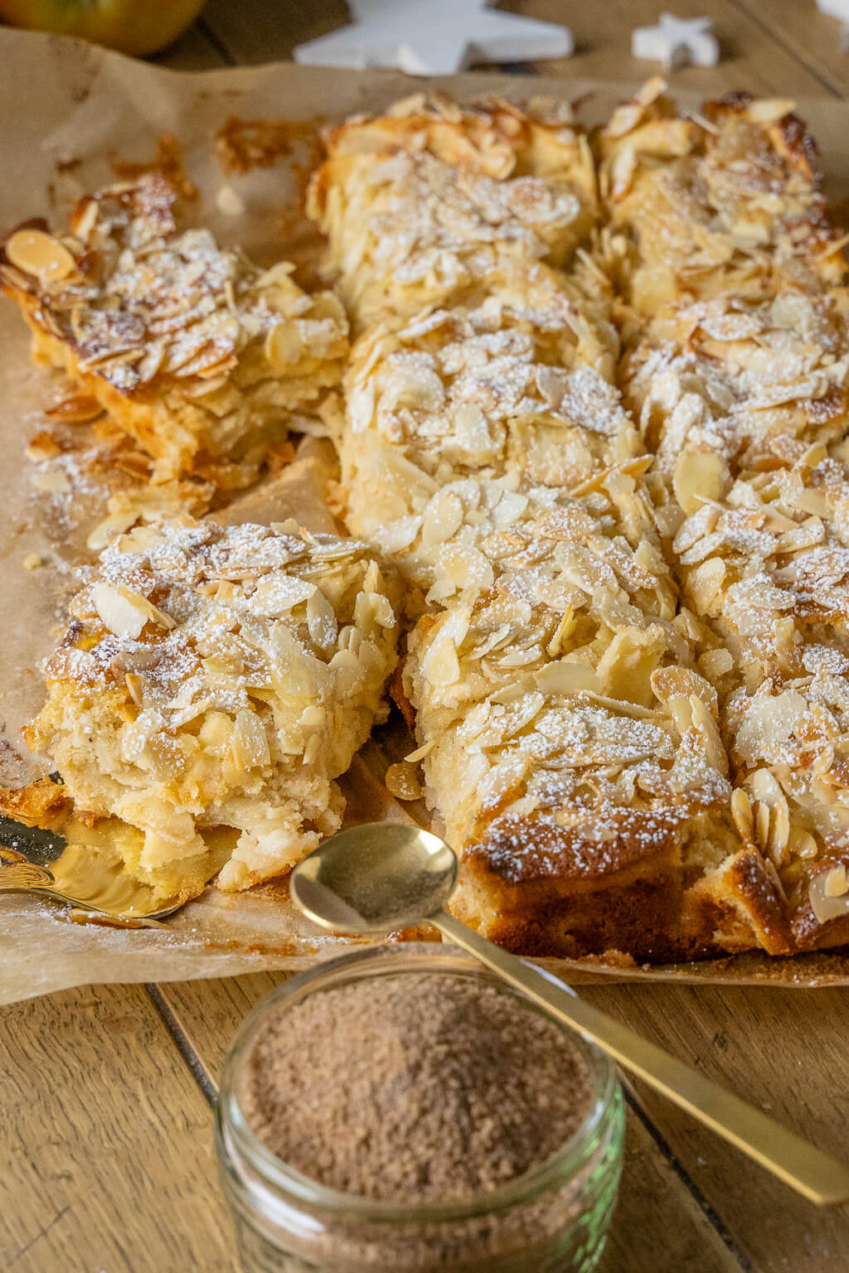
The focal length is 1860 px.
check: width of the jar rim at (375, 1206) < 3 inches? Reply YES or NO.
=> YES.
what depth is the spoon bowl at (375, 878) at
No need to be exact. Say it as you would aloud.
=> Fourteen inches.
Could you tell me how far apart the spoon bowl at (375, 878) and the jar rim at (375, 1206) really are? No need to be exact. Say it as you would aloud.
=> Three inches.
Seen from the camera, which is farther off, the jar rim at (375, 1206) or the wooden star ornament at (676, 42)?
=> The wooden star ornament.
